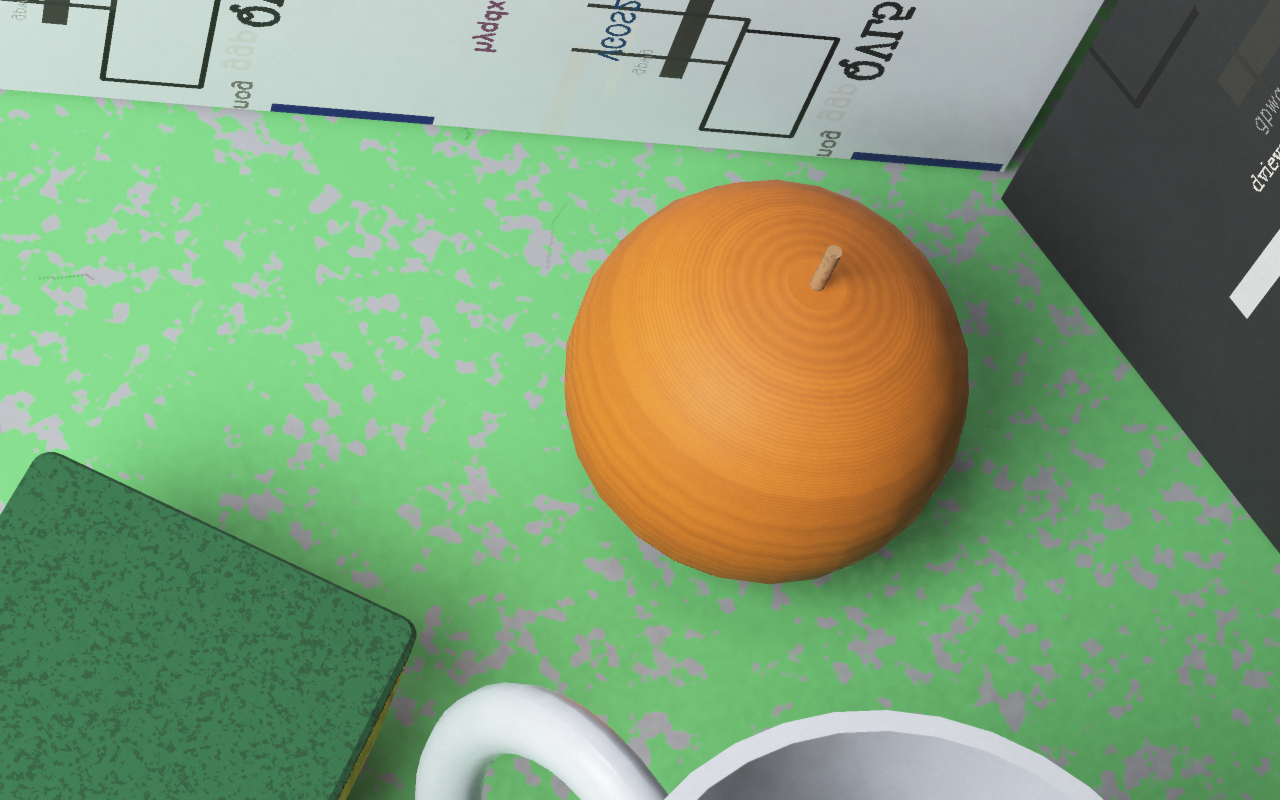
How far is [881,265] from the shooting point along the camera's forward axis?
1.726 ft

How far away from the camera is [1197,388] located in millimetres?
590

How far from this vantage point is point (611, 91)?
588 millimetres

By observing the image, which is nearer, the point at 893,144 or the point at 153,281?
the point at 153,281

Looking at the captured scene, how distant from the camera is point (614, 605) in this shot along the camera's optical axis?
1.817 ft

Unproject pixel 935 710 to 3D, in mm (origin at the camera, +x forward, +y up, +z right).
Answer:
(558, -54, 52)

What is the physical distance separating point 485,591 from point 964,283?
0.387 feet

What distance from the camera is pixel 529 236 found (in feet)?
1.929

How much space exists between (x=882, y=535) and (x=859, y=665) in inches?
1.40

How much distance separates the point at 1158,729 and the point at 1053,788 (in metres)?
0.147

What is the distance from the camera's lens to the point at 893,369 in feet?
1.702

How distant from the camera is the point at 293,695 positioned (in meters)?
0.488

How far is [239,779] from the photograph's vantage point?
1.573ft

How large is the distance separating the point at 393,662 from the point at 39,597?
5.5 cm

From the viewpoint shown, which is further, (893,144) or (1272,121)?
(893,144)

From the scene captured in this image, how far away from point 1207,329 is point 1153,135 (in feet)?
0.124

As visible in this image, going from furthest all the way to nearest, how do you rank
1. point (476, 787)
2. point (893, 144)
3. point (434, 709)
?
point (893, 144)
point (434, 709)
point (476, 787)

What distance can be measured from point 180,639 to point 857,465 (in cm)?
11.2

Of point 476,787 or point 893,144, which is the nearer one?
point 476,787

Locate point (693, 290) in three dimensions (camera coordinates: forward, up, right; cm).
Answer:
(51.8, 1.8, 0.9)

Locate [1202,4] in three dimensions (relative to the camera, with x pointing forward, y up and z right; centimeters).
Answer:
(54.4, 6.7, 9.6)

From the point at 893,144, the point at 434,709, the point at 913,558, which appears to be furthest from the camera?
the point at 893,144

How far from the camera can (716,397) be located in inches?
20.20
